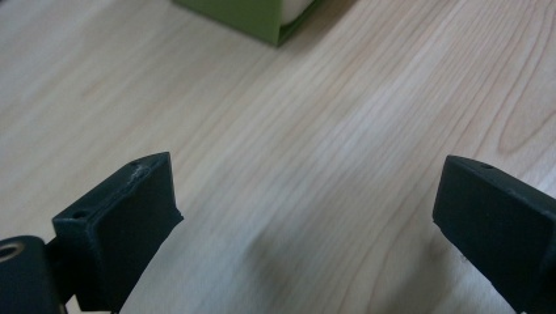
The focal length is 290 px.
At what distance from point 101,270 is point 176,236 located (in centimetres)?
7.1

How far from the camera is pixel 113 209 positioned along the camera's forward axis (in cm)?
6.5

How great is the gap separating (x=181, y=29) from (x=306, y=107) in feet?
0.40

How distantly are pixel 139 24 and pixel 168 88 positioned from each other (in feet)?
0.28

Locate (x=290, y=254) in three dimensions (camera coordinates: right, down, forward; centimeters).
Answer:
(0.5, 3.9, 11.5)

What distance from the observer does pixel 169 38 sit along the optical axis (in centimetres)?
20.3

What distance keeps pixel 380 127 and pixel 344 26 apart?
7.1 cm

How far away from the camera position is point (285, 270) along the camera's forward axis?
11.3cm

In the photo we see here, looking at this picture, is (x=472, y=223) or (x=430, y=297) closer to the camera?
(x=472, y=223)

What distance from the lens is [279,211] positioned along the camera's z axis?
0.12 m

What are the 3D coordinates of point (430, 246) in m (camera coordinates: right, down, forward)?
(0.056, 0.033, 0.103)

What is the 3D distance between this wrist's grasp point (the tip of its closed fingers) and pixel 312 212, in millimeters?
18

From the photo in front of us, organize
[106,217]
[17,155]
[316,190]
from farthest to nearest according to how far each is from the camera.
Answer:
1. [17,155]
2. [316,190]
3. [106,217]

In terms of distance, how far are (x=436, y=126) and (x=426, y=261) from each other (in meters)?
0.06

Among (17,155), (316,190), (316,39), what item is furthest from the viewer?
(17,155)

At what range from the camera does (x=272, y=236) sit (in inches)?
4.75

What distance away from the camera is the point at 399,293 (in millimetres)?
99

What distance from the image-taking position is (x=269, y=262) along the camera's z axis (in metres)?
0.12

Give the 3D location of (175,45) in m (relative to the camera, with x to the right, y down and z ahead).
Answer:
(-0.072, -0.079, 0.198)

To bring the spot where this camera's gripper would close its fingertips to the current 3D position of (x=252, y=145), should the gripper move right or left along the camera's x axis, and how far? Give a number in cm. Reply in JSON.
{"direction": "left", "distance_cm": 2.2}

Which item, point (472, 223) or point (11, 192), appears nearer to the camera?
point (472, 223)

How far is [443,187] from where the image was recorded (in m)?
0.09

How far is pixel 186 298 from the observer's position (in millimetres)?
118

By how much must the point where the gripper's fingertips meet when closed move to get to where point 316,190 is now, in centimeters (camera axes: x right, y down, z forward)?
(0.7, 0.7, 1.1)

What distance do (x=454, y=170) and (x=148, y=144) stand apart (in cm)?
14.9

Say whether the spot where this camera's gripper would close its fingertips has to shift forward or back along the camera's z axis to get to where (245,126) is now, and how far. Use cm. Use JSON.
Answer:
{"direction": "forward", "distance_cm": 3.7}

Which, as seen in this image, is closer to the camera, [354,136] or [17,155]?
[354,136]
